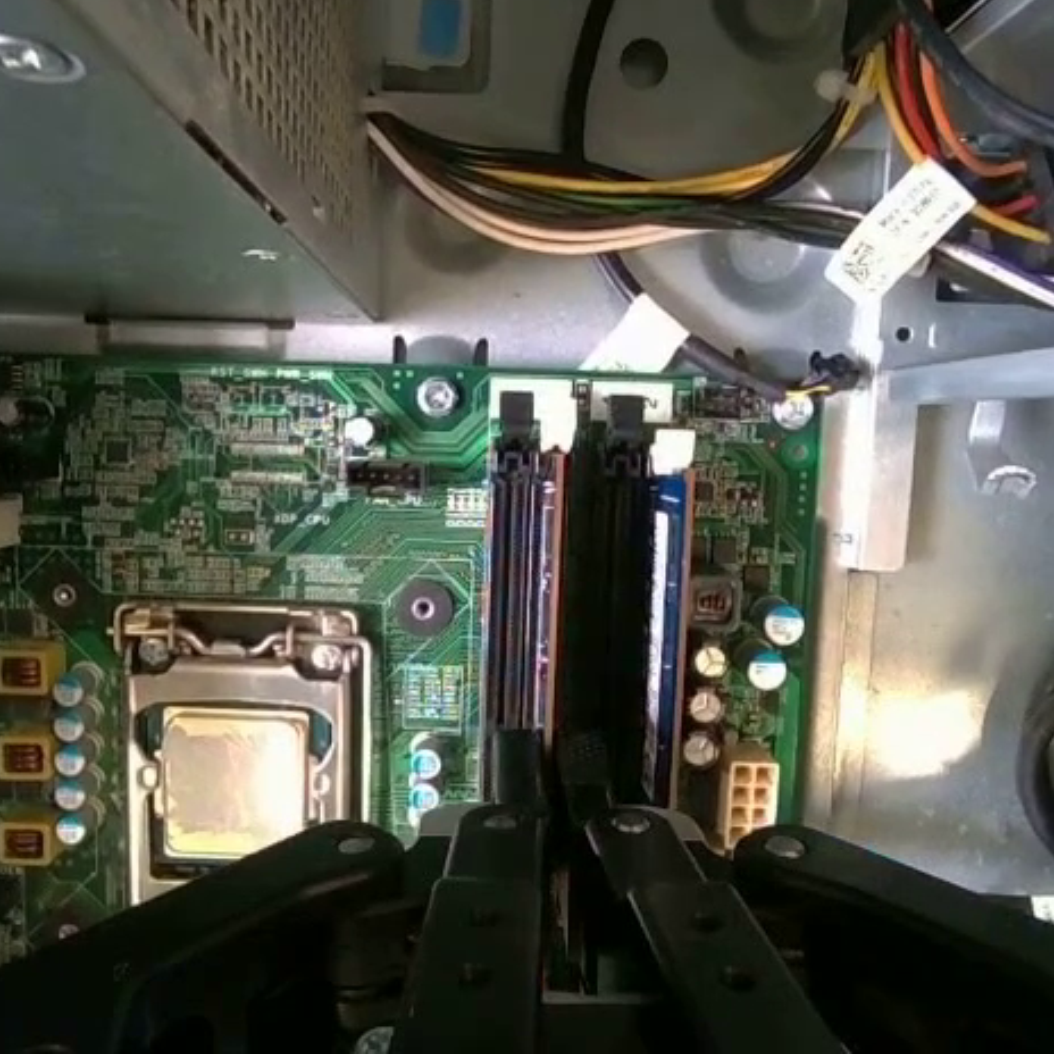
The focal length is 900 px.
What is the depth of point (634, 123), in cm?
18.5
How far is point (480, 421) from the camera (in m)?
0.182
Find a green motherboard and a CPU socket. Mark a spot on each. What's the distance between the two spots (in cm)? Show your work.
Green motherboard: at (105, 621), depth: about 18.6 cm
CPU socket: at (246, 696), depth: about 18.3 cm
Gap in the image plane: about 3.4 cm
Depth gap = 18.6 - 18.3 = 0.3 cm
Total distance = sqrt(gap in the image plane^2 + depth gap^2) = sqrt(3.4^2 + 0.3^2) = 3.4 cm
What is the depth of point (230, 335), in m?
0.185
